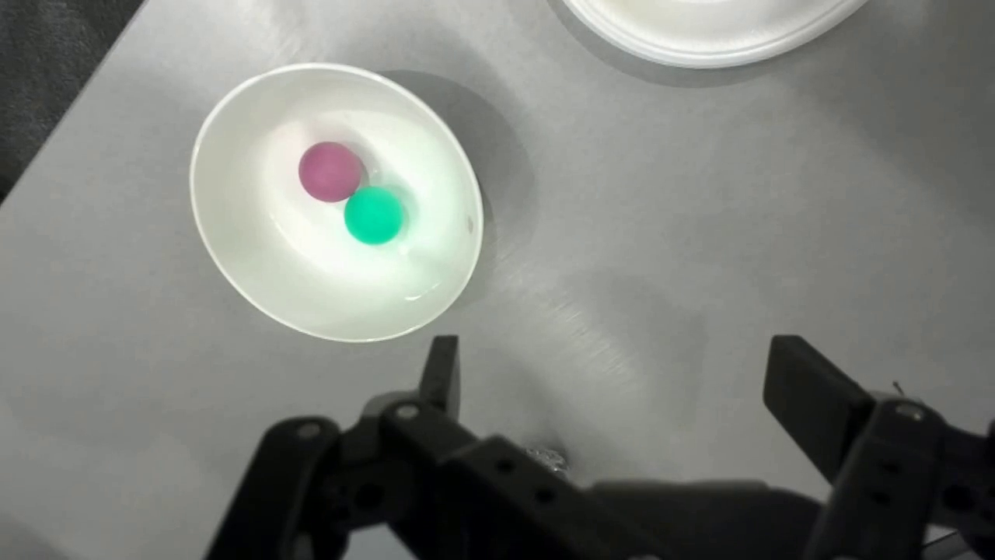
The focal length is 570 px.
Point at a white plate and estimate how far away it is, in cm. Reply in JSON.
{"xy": [347, 290], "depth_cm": 41.5}
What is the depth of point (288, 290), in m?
0.395
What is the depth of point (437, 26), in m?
0.359
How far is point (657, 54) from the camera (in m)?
0.338
